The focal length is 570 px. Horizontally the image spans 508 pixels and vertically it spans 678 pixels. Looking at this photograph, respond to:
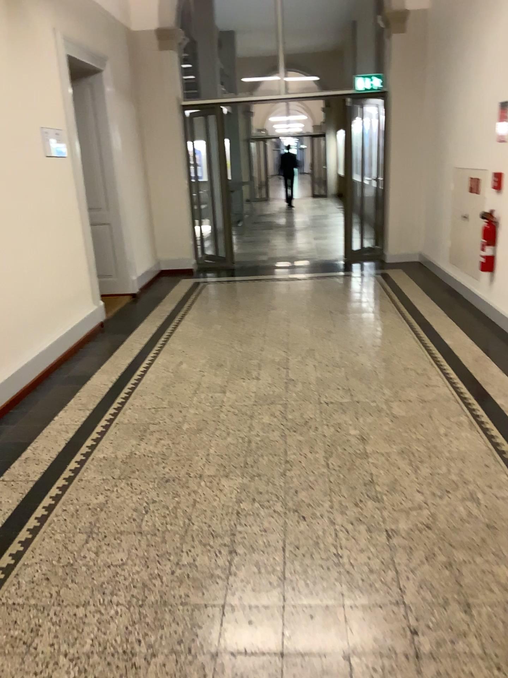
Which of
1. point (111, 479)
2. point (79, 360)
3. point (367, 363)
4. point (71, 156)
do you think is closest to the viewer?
point (111, 479)

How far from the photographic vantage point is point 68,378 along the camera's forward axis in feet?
13.4

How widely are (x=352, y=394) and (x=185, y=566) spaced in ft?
5.69

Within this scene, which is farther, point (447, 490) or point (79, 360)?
point (79, 360)

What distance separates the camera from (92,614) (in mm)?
1907

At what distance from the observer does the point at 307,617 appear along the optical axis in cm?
185

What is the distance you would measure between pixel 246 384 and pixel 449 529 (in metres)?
1.81

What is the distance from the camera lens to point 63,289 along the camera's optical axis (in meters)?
4.57

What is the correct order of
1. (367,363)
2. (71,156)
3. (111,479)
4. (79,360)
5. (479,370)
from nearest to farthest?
1. (111,479)
2. (479,370)
3. (367,363)
4. (79,360)
5. (71,156)

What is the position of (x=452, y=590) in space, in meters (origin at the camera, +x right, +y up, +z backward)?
(0.67, -0.86, -1.93)

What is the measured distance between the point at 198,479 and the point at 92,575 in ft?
2.32

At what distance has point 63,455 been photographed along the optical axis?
2963 millimetres

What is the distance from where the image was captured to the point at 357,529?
226cm

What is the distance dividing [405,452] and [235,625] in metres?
1.32

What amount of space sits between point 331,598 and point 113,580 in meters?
0.78

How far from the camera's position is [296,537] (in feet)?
7.33

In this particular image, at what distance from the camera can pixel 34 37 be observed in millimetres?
4230

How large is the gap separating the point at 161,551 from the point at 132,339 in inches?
114

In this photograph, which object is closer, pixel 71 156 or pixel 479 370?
pixel 479 370

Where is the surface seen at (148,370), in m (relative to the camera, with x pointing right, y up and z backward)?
(-0.78, -0.25, -4.13)

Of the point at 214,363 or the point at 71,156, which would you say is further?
the point at 71,156

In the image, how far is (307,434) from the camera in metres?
3.06

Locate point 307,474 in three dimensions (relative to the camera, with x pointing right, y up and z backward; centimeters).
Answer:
(25, -65, -268)
